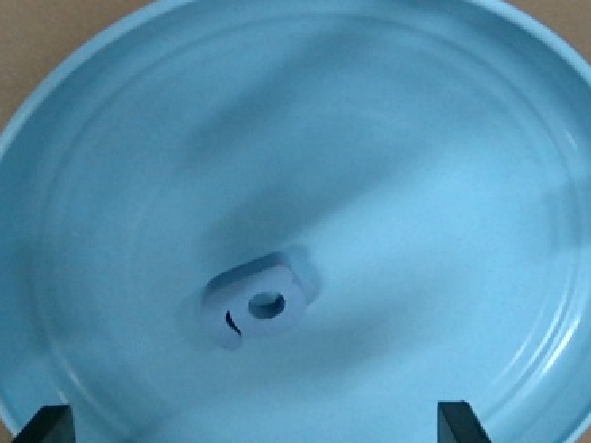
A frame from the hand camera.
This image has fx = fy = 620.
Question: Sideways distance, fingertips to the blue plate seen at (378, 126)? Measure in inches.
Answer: 1.3 in right.

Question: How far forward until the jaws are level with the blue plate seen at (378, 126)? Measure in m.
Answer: Around 0.020 m.

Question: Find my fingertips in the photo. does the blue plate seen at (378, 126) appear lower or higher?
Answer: Higher.

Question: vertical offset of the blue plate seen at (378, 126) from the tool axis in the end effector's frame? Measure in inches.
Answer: 3.0 in up.

